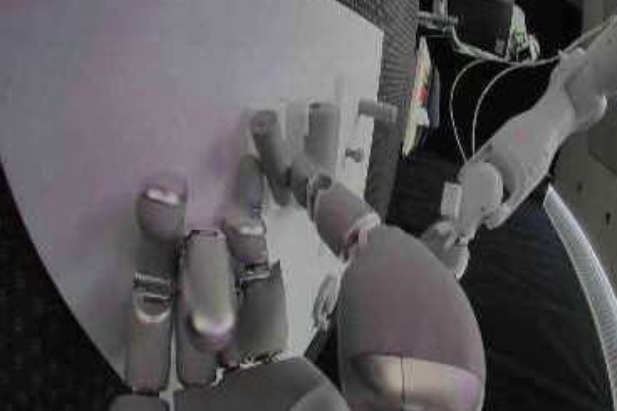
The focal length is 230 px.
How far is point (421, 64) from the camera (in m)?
1.10
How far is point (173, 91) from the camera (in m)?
0.08
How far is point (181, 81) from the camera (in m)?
0.08
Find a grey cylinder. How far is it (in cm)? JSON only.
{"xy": [322, 119], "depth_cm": 13.8}
